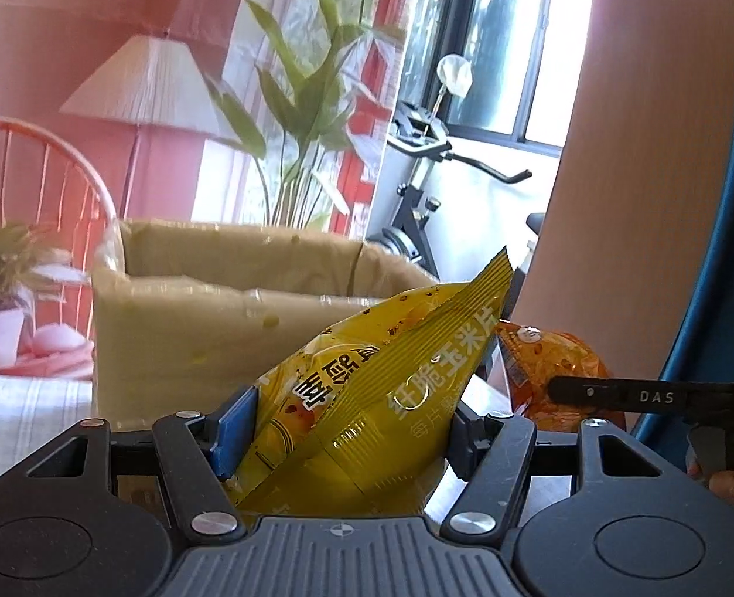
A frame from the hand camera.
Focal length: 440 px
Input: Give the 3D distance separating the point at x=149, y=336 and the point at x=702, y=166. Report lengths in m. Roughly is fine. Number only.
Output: 0.67
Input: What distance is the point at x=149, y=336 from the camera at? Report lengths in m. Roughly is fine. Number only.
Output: 0.24
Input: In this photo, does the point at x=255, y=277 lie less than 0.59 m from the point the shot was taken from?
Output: Yes.
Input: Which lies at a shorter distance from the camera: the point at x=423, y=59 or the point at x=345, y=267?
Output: point at x=345, y=267
